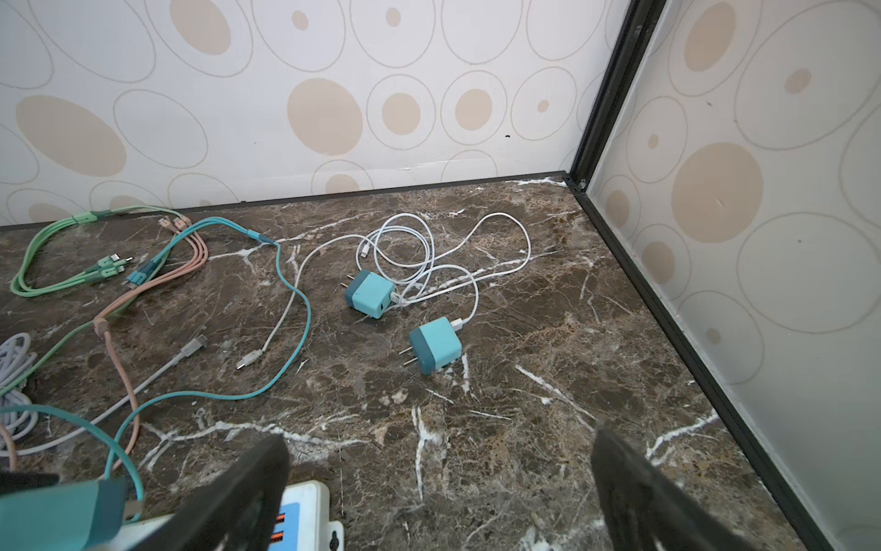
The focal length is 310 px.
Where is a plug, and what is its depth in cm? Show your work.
Pixel: (368, 293)
Opposite edges: (350, 283), (390, 303)
Span in the image = √((390 − 350)² + (303 − 283)²) = 45 px
True span ≈ 5.1 cm
Distance from the camera = focal length × true span ÷ span in the image = 310 × 5.1 ÷ 45 = 35.1 cm
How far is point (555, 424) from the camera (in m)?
0.291
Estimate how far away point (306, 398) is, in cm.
30.5
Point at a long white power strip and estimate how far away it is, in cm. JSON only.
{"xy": [307, 531], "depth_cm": 22.0}
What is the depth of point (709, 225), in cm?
36.1
